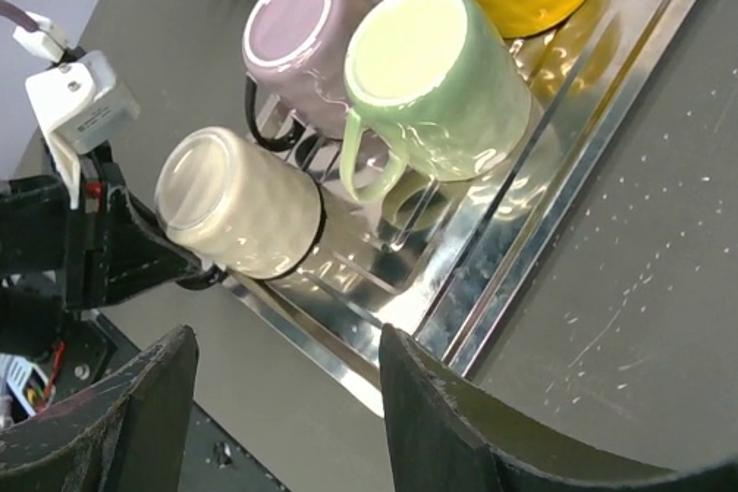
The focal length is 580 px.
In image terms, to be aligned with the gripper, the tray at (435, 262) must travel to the left.
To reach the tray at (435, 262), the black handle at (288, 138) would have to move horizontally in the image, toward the right.
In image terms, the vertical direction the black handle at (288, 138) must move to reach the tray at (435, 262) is down.
